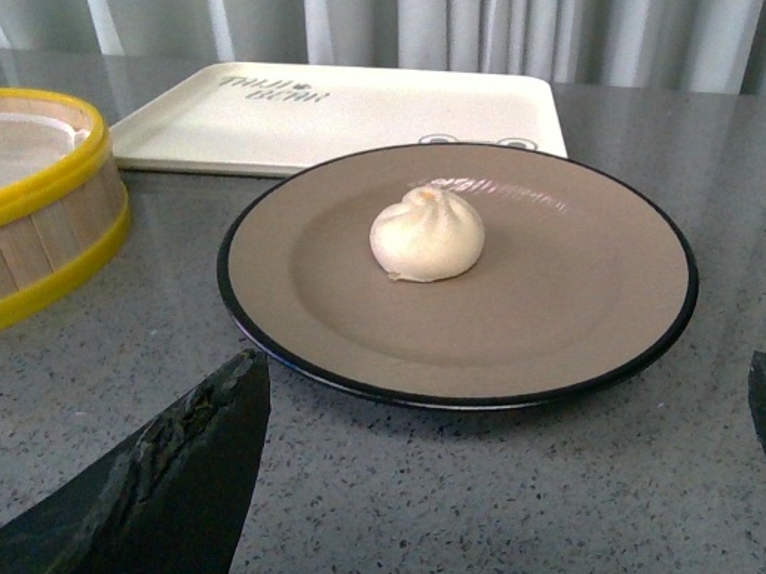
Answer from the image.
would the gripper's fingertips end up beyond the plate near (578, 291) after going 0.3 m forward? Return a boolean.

true

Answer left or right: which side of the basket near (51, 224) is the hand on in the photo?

right

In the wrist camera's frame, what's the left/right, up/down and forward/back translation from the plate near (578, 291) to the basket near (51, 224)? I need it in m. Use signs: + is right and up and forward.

[-0.271, 0.034, 0.009]

